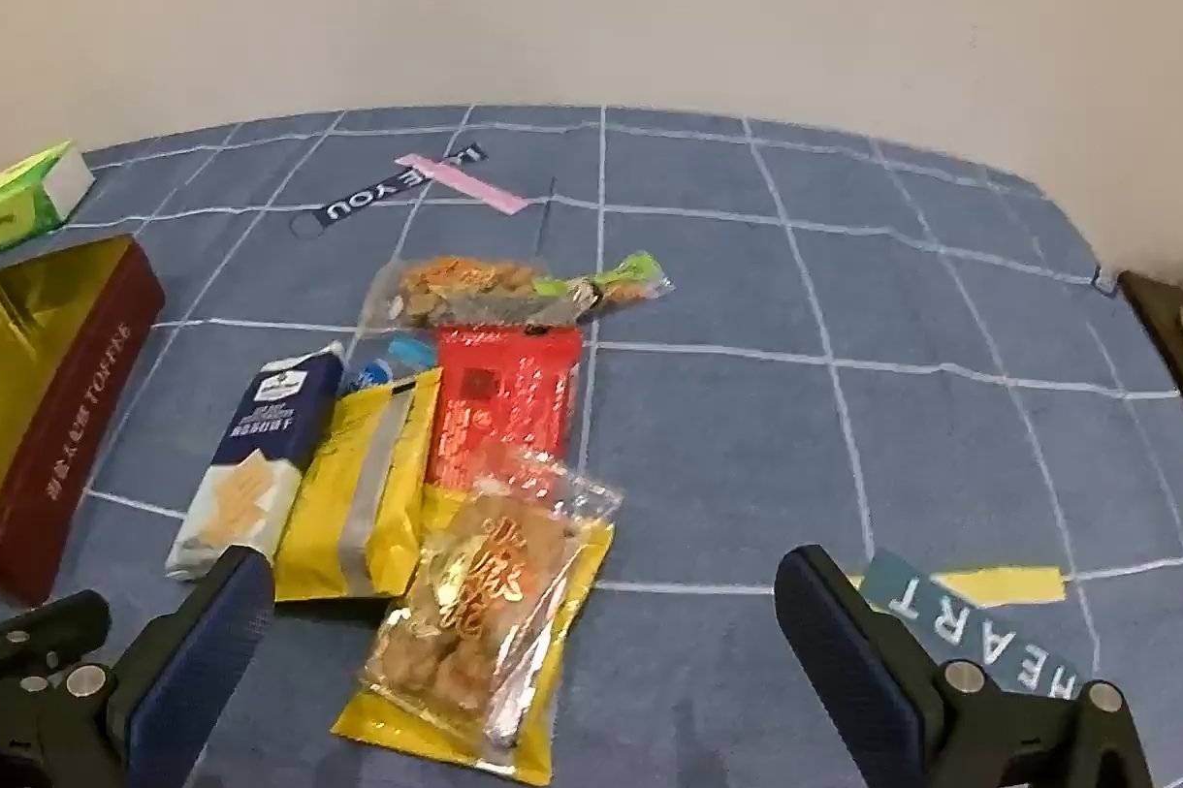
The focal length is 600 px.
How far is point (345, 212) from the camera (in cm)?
40.9
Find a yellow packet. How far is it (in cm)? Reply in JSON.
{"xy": [352, 530], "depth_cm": 19.5}
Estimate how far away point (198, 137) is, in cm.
56.1
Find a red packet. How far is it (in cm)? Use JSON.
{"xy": [508, 381], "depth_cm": 23.6}
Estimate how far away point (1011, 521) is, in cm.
20.0
